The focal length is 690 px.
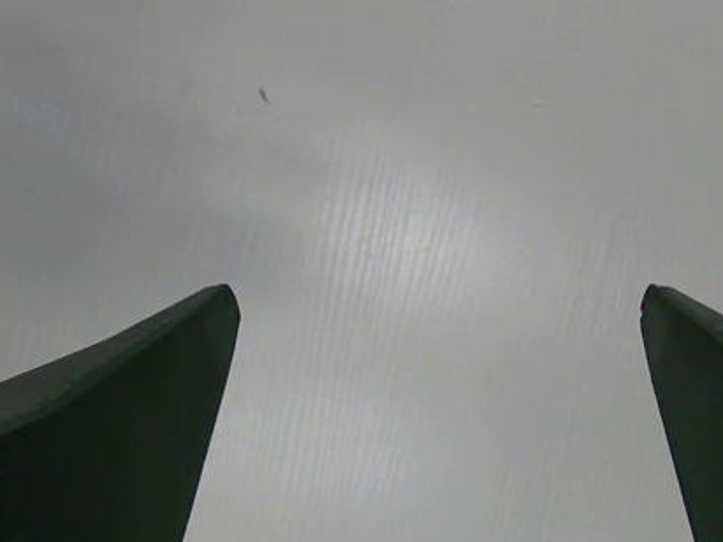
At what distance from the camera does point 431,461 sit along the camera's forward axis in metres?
0.351

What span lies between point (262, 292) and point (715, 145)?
25.9cm

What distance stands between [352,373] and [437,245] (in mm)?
73

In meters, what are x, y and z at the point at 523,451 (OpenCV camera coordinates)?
(0.086, 0.095, 0.363)

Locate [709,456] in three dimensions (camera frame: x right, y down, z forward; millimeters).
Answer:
(57, 31, 109)

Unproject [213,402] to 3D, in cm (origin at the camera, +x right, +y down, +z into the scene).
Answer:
(-2.9, 2.6, 14.4)

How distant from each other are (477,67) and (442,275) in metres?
0.102

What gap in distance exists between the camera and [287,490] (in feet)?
1.098

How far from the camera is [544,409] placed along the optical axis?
0.362m

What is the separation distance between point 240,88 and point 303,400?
0.143m

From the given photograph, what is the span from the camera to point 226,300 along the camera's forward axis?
0.152 meters

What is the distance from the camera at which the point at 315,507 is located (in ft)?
1.113

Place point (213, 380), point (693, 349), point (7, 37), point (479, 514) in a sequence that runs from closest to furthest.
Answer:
point (693, 349) → point (213, 380) → point (7, 37) → point (479, 514)

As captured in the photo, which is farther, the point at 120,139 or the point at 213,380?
the point at 120,139

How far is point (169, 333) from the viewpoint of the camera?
121 millimetres

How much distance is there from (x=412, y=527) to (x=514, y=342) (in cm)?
10.5

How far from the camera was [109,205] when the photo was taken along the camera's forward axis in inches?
11.61

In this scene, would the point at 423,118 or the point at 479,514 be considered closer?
the point at 423,118

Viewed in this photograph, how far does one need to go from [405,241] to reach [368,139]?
5.1 cm

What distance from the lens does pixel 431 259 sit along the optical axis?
0.333 meters

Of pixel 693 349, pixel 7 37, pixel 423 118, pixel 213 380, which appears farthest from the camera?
pixel 423 118

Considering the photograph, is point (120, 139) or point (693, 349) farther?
point (120, 139)

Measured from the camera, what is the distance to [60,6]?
0.278m
